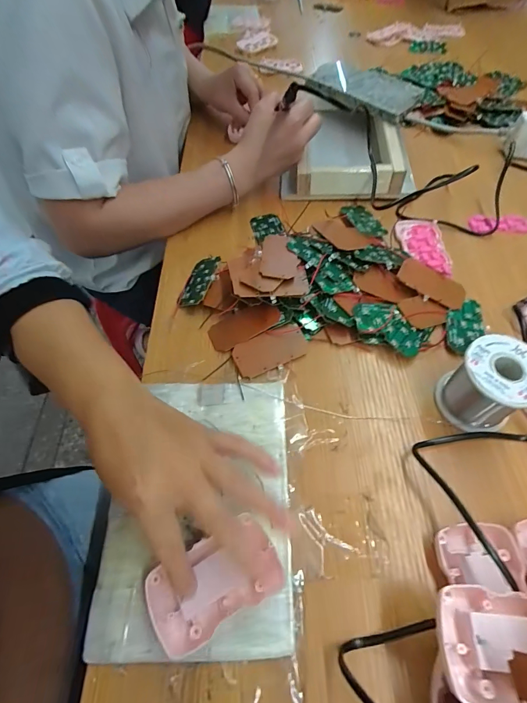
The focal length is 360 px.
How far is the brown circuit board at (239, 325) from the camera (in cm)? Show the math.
Edge pixels: (210, 342), (276, 307)
Real size ~ 7.7 cm
Size in pixels = sqrt((276 - 210)**2 + (342 - 307)**2) = 75 px
Distance = focal length * real size / size in pixels = 360 * 7.7 / 75 = 37.0 cm
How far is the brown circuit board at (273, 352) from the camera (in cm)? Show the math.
Edge pixels: (235, 366), (303, 336)
Real size ~ 7.4 cm
Size in pixels = sqrt((303 - 235)**2 + (366 - 336)**2) = 74 px
Distance = focal length * real size / size in pixels = 360 * 7.4 / 74 = 36.0 cm
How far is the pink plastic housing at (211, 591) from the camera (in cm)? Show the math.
Edge pixels: (151, 624), (275, 549)
Real size ~ 9.9 cm
Size in pixels = sqrt((275 - 151)**2 + (624 - 549)**2) = 145 px
Distance = focal length * real size / size in pixels = 360 * 9.9 / 145 = 24.6 cm
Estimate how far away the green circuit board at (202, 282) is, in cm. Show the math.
Edge pixels: (213, 257), (186, 307)
Real size ~ 6.5 cm
Size in pixels = sqrt((213 - 186)**2 + (307 - 257)**2) = 57 px
Distance = focal length * real size / size in pixels = 360 * 6.5 / 57 = 41.1 cm
